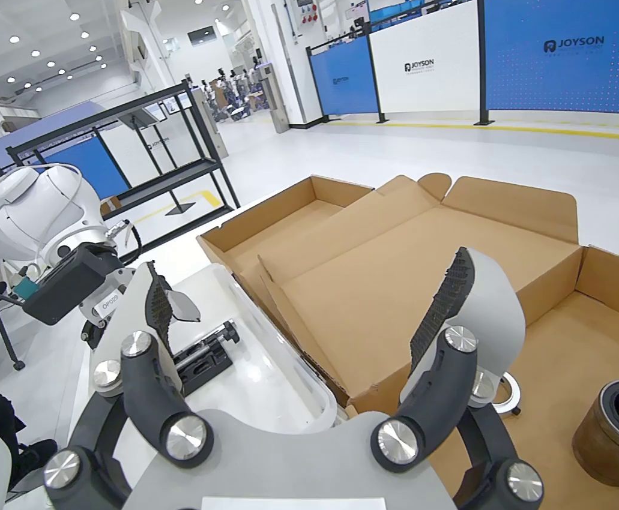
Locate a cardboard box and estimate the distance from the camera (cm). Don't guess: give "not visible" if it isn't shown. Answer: (356, 296), 36 cm
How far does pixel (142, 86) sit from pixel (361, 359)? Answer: ~641 cm
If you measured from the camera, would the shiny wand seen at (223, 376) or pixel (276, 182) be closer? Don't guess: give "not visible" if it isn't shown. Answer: not visible
